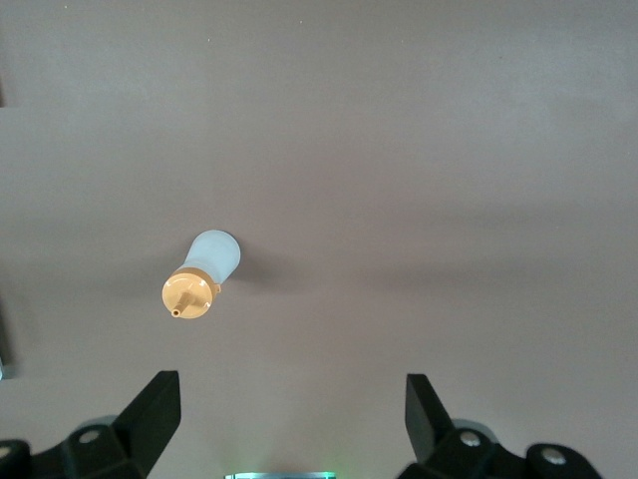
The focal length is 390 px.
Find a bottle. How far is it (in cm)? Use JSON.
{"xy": [193, 286], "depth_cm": 40.6}
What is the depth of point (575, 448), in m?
0.676
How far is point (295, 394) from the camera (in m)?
0.630
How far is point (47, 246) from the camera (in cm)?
55.1
